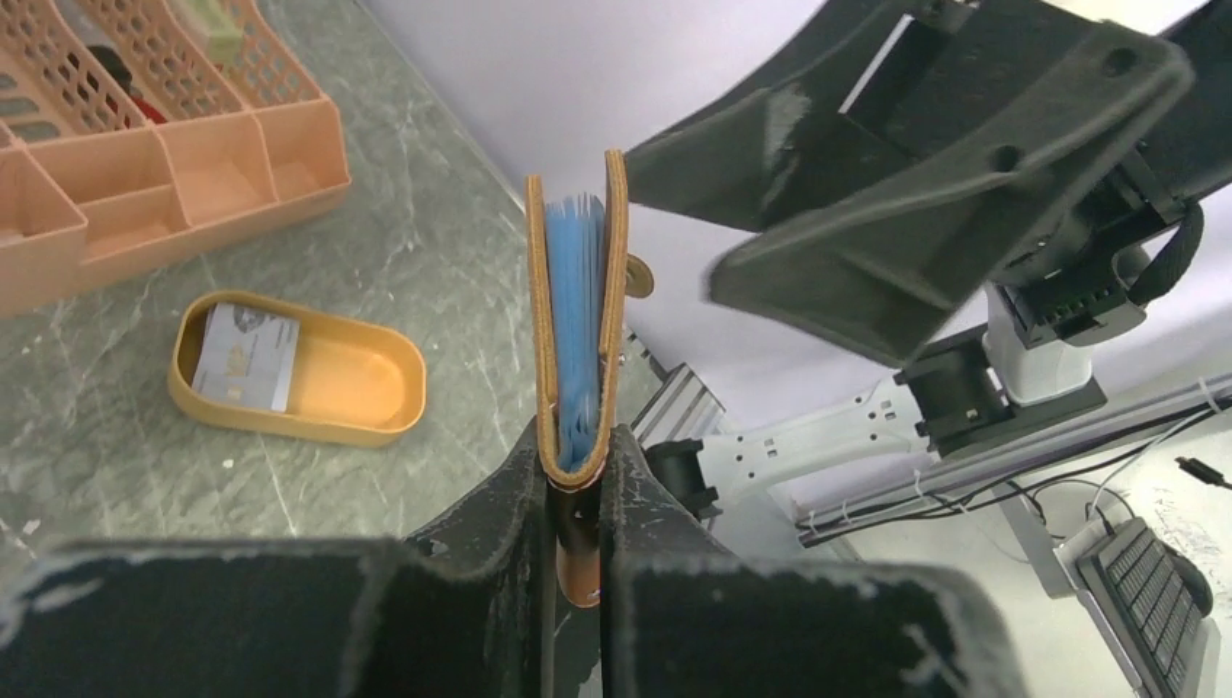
Would the oval tray make it through a 5.2 centimeters-wide passage?
(a) No
(b) Yes
Answer: a
how far is it the card holder at column 580, row 335 to the oval tray at column 347, row 393
(a) 93 centimeters
(b) 49 centimeters
(c) 26 centimeters
Answer: b
Which is more close to camera, the oval tray or the card holder?
(a) the oval tray
(b) the card holder
Answer: b
